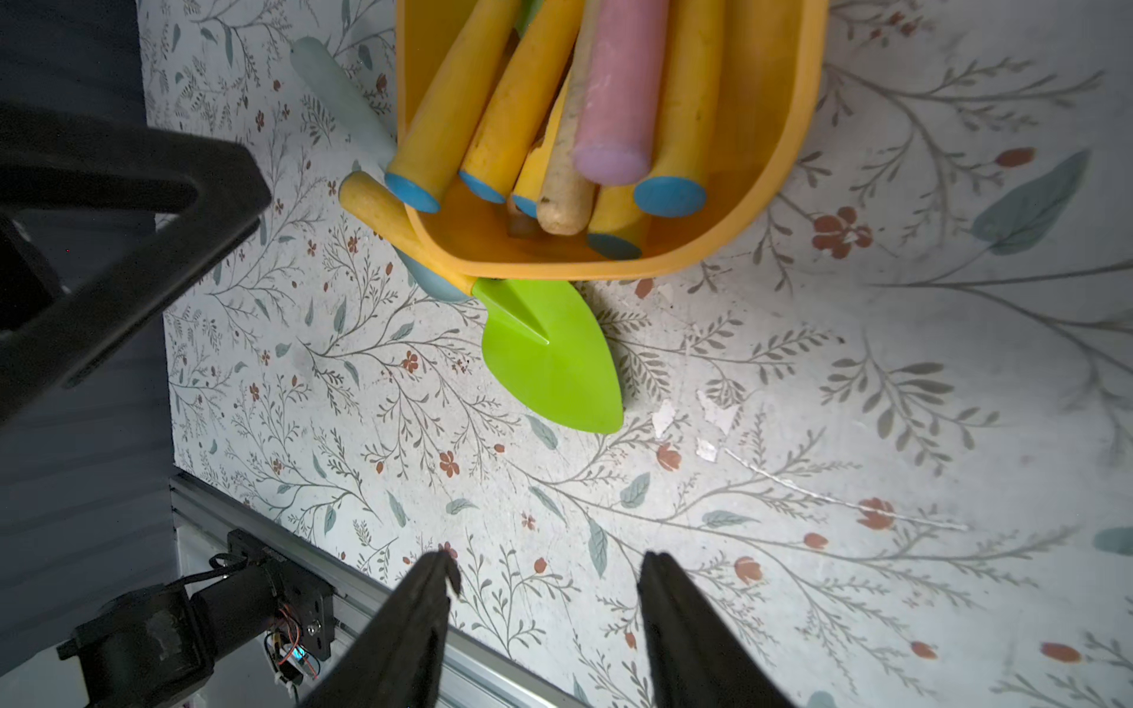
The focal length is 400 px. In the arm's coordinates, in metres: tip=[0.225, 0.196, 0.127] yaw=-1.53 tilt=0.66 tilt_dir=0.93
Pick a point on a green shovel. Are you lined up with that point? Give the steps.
Green shovel: pixel (549, 357)
Spot straight below the gripper: (677, 442)
Gap right in the picture: about -0.073 m
Gap up in the picture: about 0.037 m
Picture right, in the arm's axes = (cos(yaw), sin(yaw)) = (cos(-1.53), sin(-1.53)) = (0.041, -0.999)
Picture up, in the arm's axes = (-sin(yaw), cos(yaw)) = (0.999, 0.041)
Move = gap right * picture right + gap up * picture up = -0.073 * (0.041, -0.999) + 0.037 * (0.999, 0.041) = (0.034, 0.074) m
Goal = tip + move = (0.225, 0.196) + (0.034, 0.074) = (0.259, 0.270) m
Distance to move = sqrt(0.034^2 + 0.074^2) = 0.081 m
Lined up (within 0.02 m)? 0.081 >= 0.02, so no
